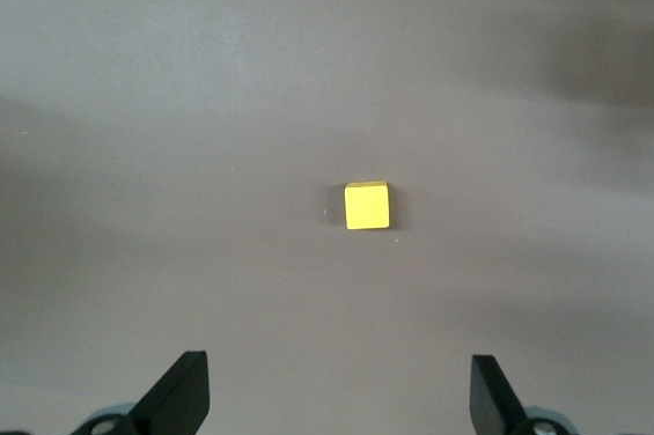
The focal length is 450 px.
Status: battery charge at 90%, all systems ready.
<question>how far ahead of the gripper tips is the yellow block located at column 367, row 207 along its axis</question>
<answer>approx. 35.5 centimetres</answer>
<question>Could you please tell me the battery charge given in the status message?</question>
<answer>90%</answer>
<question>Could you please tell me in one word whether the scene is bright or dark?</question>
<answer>Bright</answer>
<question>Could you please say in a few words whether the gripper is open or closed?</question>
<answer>It is open.</answer>
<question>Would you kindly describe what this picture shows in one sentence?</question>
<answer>A small yellow block sits on a plain grey surface, with two black gripper fingers visible at the bottom edge of the view.</answer>
